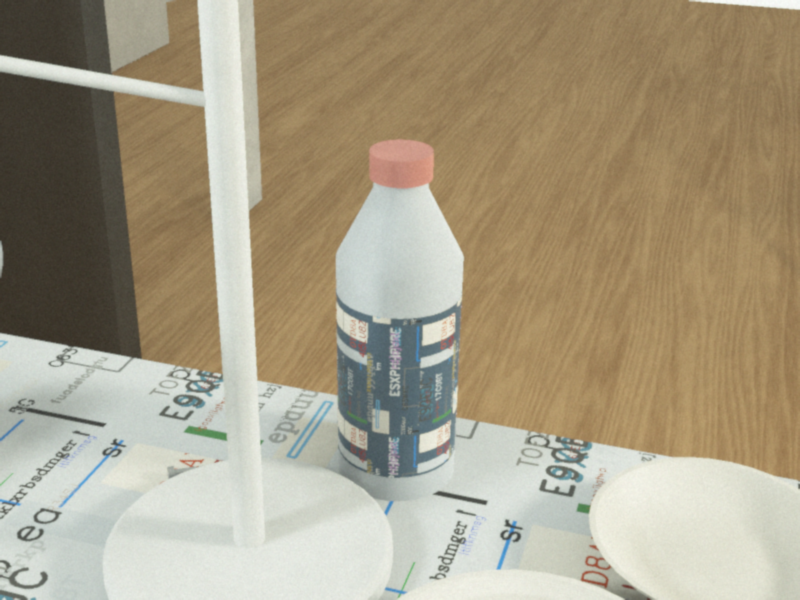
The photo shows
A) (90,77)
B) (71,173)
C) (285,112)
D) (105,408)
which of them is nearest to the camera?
(90,77)

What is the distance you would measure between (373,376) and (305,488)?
0.069 m

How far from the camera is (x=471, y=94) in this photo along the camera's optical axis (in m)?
3.239

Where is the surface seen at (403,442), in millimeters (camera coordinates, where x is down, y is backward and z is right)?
(71, -558, 2)

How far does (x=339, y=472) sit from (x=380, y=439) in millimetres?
49

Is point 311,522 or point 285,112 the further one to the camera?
point 285,112

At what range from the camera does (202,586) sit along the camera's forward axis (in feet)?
1.627

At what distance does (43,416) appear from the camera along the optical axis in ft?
2.095

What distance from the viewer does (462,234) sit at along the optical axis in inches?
92.69

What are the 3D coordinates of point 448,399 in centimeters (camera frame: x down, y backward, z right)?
(5.0, -56.2, 2.4)

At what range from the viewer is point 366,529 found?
53.2cm

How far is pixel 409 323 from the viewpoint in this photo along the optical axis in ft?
1.727

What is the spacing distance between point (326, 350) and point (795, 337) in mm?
832

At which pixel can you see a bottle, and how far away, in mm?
[398,332], 528 mm

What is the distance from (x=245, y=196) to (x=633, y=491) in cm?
25.5

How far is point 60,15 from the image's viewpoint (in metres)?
1.494

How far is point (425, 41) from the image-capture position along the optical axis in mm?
3765

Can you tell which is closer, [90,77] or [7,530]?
[90,77]
